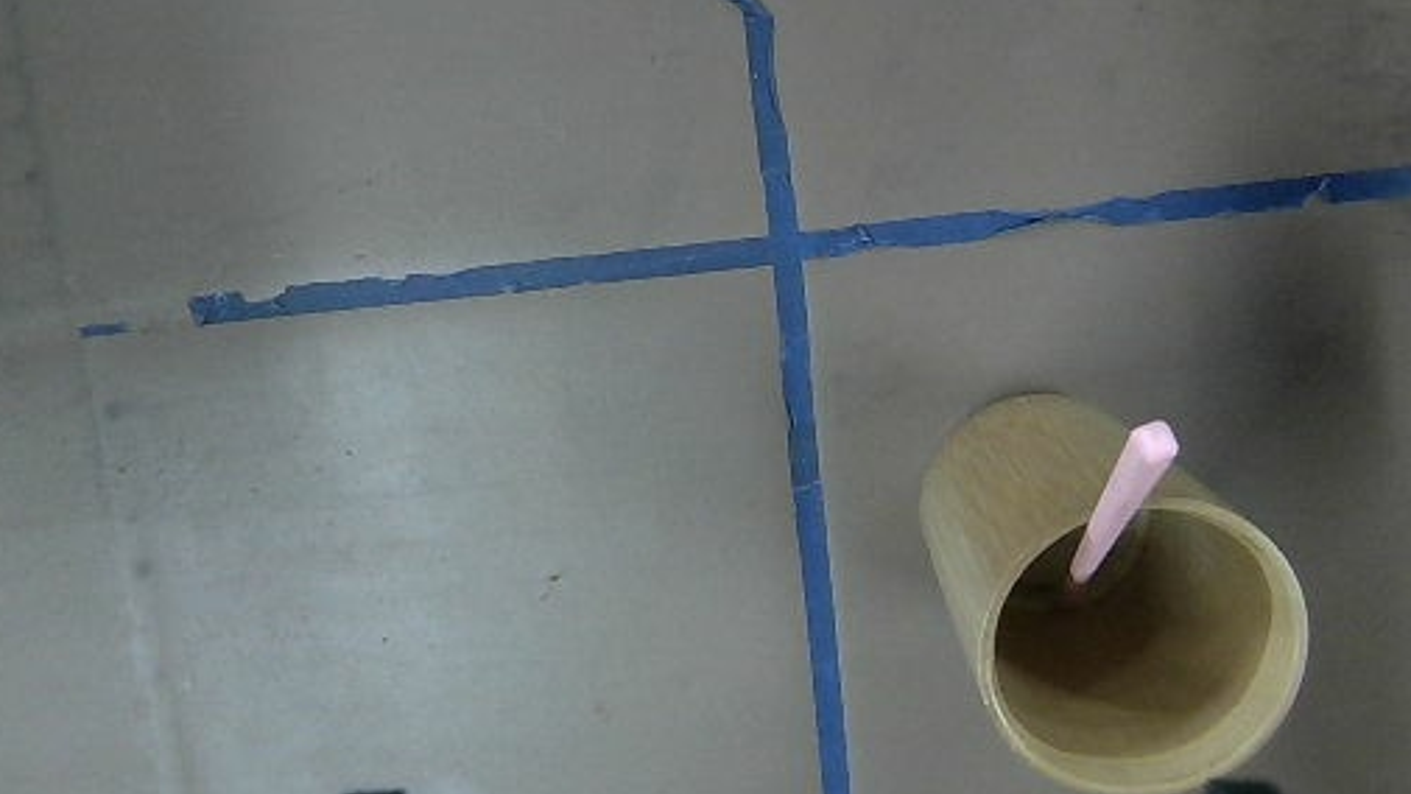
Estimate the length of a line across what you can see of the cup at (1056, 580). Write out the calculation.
Real size ≈ 13.1 cm
Endpoints: (926, 482), (1266, 737)
Apparent size = √((1266 − 926)² + (737 − 482)²) = 425 px
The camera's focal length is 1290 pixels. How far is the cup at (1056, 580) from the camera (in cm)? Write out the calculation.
Depth = focal length × real size / apparent size = 1290 × 13.1 / 425 = 39.8 cm
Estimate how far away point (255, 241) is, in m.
0.447
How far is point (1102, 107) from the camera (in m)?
0.428
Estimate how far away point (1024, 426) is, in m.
0.407
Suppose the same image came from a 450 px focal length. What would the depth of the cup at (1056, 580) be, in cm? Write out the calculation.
Depth = focal length × real size / apparent size = 450 × 13.1 / 425 = 13.9 cm
